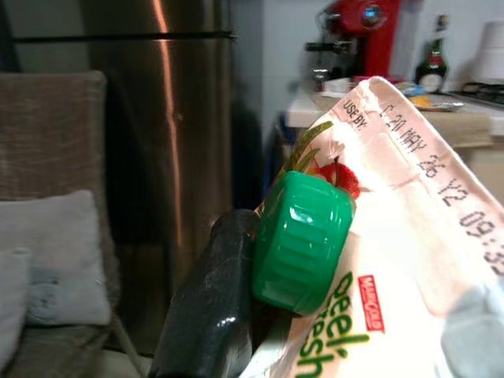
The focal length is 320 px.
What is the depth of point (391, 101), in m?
0.084
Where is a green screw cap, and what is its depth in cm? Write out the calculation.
Pixel: (301, 242)
Edges: (277, 306), (319, 178)
Span in the image = √((319 - 277)² + (306 - 178)²) = 135 px
True span ≈ 2.8 cm
Depth = focal length × true span / span in the image = 320 × 2.8 / 135 = 6.6 cm
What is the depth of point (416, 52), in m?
1.073
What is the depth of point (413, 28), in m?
0.917
